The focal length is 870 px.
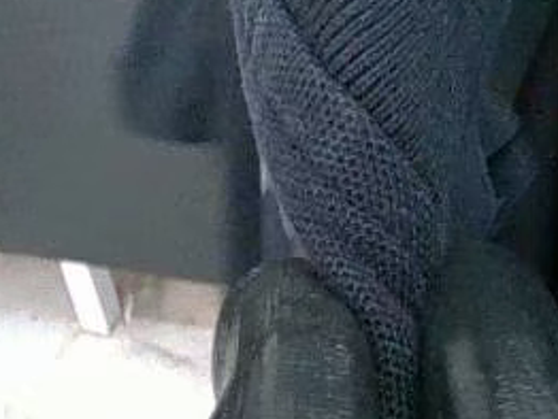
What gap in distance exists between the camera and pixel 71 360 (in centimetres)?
111.3

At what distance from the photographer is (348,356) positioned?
69 millimetres

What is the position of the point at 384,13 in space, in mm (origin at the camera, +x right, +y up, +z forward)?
(10, 19, 83)

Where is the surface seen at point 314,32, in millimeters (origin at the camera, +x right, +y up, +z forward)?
(3, 17, 84)

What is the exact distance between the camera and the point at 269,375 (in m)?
0.066

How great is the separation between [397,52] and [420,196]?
14 mm

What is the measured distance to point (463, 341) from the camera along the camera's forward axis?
0.070 meters

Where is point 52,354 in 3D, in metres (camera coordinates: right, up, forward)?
(-0.289, -0.185, 1.121)

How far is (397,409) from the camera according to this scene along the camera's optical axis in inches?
2.92

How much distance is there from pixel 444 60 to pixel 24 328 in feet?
3.748

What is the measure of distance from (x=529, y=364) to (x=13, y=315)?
118.1 cm

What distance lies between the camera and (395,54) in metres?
0.083

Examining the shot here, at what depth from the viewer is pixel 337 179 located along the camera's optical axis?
0.268 ft

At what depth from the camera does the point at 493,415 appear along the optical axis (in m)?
0.061

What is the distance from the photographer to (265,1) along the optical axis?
8.7 centimetres
